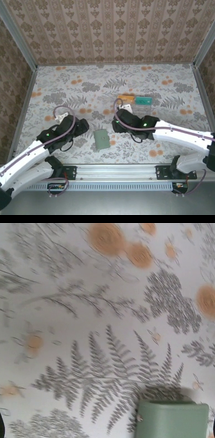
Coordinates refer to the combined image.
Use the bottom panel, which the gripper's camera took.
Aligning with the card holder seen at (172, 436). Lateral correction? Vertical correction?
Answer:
Right by 6.0cm, down by 9.5cm.
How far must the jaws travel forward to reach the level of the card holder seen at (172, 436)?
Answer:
7.0cm.
